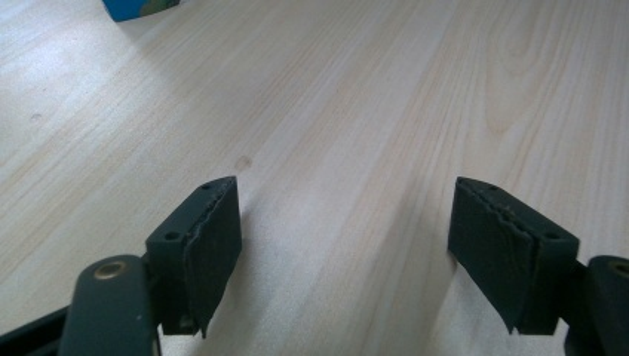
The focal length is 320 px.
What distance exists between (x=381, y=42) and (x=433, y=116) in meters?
0.048

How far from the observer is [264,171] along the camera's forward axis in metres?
0.119

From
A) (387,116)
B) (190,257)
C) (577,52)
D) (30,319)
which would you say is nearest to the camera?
(190,257)

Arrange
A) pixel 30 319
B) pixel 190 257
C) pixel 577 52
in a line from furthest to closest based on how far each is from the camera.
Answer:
pixel 577 52, pixel 30 319, pixel 190 257

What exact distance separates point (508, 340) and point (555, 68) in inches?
5.07

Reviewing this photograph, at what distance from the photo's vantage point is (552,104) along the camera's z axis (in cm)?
14.2

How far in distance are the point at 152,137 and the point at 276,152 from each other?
4.8 cm

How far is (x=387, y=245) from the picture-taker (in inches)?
4.27

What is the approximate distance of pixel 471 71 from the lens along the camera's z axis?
5.86 inches

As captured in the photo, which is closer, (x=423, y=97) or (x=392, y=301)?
(x=392, y=301)

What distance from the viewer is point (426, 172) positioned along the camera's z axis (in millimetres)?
122

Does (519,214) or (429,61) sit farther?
(429,61)

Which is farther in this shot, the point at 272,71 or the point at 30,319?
the point at 272,71

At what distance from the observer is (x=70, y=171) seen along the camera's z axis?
115 mm

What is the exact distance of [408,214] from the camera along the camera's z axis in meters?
0.114

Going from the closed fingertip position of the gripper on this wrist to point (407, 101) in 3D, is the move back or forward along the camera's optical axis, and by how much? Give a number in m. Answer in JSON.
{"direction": "forward", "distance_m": 0.025}

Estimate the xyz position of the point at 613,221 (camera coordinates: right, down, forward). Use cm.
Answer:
(11.0, 1.6, 11.7)

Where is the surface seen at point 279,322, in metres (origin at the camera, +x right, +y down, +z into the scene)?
(-0.011, 0.043, 0.096)

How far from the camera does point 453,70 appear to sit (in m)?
0.149

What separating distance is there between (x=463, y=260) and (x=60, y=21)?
0.200m

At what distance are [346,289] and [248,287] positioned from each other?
0.100ft

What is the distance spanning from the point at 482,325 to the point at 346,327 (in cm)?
4.3

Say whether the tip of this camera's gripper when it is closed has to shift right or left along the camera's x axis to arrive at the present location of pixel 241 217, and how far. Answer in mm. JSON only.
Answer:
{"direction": "left", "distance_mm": 35}

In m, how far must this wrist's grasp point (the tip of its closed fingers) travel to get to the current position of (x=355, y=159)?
0.018

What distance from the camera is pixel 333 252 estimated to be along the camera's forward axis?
0.349 feet

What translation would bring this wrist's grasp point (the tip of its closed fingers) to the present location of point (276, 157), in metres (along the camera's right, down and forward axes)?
(-0.024, -0.015, 0.008)

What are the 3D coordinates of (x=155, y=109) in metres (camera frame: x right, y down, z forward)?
(-0.065, -0.028, 0.130)
